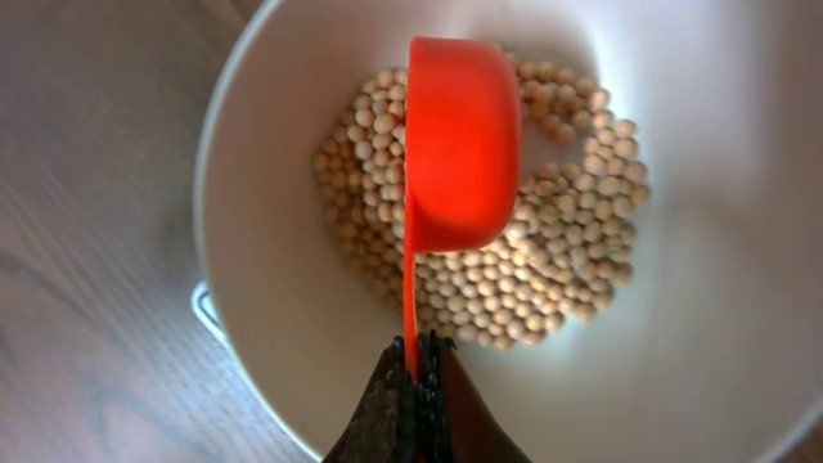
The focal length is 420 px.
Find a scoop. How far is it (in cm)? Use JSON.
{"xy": [464, 90], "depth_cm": 10.0}
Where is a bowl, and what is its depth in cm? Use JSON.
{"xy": [682, 381], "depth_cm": 12.6}
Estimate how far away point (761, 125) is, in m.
0.11
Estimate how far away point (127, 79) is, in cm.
22.9
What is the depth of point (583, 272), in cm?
15.9
